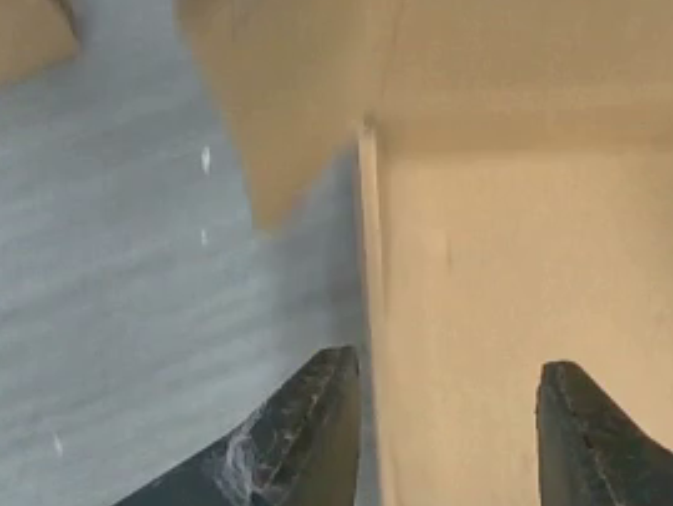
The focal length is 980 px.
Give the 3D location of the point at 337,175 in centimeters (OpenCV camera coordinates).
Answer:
(0.1, -2.8, 36.2)

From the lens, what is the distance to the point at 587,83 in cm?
29.3

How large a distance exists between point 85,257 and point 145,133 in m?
0.05

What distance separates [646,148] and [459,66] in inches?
4.86

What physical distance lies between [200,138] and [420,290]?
96 mm

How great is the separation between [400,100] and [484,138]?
0.05 meters

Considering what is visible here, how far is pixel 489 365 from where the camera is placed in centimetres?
35.4

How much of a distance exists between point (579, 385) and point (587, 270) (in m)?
0.24

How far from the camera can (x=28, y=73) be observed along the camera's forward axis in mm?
357

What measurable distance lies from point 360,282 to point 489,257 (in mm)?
48

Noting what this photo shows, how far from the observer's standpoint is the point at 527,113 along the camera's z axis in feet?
1.04

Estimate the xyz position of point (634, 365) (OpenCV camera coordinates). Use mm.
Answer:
(112, 42, 356)

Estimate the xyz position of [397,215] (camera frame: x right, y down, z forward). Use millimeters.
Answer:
(23, -14, 356)

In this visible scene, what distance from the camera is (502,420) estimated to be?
0.35 metres

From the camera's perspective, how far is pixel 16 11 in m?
0.32

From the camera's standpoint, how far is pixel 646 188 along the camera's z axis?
362 mm

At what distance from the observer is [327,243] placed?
359 mm

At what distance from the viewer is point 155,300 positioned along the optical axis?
356 mm
